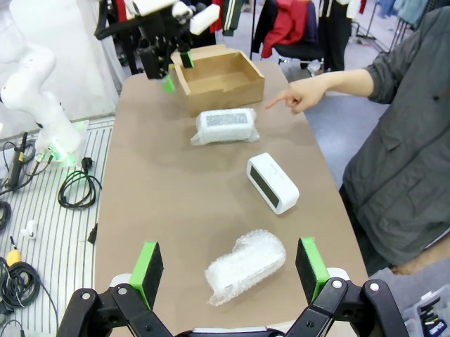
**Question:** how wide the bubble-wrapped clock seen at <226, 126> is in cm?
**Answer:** 9.0 centimetres

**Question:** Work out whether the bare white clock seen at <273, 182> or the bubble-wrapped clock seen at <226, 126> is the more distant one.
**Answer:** The bubble-wrapped clock

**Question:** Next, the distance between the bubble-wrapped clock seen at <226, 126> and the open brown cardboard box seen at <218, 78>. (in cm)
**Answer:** 30.7 centimetres

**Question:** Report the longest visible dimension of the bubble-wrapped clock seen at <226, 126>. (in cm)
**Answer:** 15.2 centimetres

